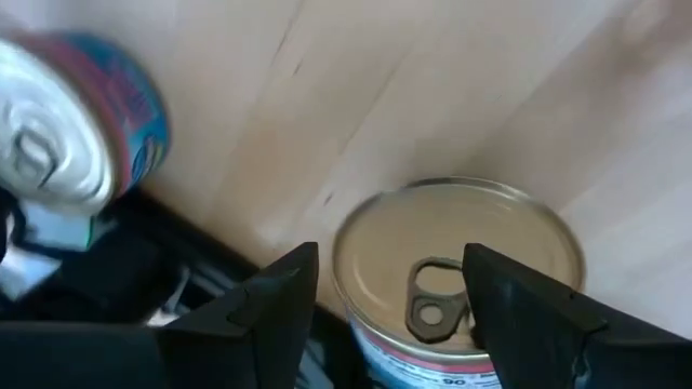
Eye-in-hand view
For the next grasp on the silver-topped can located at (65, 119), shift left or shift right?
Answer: left
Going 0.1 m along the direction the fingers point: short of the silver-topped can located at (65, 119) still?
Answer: No
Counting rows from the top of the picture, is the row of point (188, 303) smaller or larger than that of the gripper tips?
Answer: Larger
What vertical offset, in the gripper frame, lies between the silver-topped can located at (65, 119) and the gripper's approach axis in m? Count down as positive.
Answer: -0.037
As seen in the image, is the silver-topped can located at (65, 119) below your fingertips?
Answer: No
